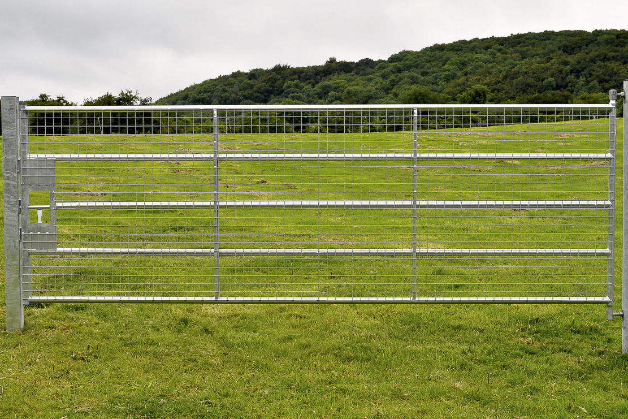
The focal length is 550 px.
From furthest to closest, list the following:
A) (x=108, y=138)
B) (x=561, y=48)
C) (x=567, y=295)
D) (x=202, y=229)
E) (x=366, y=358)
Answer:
(x=561, y=48)
(x=108, y=138)
(x=202, y=229)
(x=567, y=295)
(x=366, y=358)

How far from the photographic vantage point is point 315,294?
24.3 ft

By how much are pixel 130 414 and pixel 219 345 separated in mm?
1436

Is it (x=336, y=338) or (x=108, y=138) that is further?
(x=108, y=138)

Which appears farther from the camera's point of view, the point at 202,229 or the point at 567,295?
the point at 202,229

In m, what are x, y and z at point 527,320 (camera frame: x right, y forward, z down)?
(2.45, 6.22, 1.27)

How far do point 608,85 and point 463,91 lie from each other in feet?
35.6

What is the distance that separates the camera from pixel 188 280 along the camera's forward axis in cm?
818

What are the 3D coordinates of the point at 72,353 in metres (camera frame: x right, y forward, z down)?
(-2.36, 5.40, 1.40)

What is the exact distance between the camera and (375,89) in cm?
3381

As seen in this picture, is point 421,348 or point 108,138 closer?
point 421,348

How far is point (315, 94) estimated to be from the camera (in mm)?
30307

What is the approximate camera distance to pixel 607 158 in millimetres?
5133

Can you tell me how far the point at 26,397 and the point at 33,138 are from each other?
11312mm

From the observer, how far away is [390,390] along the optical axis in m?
4.58

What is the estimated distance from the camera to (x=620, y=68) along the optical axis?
145ft

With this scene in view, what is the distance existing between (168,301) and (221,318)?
3.20 ft

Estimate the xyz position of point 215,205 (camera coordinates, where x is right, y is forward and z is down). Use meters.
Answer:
(-0.98, 5.43, -0.04)

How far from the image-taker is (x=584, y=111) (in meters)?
5.80

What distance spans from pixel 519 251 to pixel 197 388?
3.28 meters

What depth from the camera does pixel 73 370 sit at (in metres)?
5.03

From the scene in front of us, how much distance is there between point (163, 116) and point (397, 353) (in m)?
3.47

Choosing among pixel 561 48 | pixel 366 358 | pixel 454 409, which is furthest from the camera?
pixel 561 48
